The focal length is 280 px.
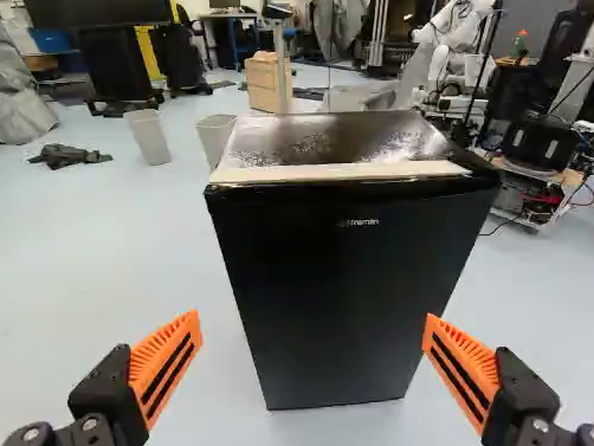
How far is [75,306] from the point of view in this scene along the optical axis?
51.45 inches

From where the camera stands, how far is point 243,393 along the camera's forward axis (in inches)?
36.93

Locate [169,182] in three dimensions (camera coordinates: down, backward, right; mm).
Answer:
(-297, -2292, -969)

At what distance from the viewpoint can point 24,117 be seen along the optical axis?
336.9 cm

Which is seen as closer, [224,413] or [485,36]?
[224,413]

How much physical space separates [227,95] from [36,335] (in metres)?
4.237

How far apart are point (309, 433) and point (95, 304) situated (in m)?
1.119

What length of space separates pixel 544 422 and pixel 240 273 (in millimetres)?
494

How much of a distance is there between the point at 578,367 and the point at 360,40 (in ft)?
19.624

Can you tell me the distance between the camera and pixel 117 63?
3.680m

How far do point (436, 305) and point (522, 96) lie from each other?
255.1 centimetres

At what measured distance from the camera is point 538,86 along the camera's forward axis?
2.118m

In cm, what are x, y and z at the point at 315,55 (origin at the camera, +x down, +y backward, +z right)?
(-362.2, -660.9, 42.2)

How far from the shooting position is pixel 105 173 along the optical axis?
2503mm

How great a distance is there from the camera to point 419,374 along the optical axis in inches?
37.86

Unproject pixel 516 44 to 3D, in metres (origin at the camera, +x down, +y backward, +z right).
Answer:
(-1.464, -2.354, 1.805)

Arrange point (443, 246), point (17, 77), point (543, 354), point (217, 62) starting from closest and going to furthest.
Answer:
point (443, 246), point (543, 354), point (17, 77), point (217, 62)

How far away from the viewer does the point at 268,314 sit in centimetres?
59.9

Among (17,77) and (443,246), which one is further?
(17,77)

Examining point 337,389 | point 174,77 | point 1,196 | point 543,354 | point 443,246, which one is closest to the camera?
point 443,246

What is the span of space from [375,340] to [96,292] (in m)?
1.354

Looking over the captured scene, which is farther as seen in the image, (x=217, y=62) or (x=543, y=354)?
(x=217, y=62)

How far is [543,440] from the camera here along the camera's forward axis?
68mm
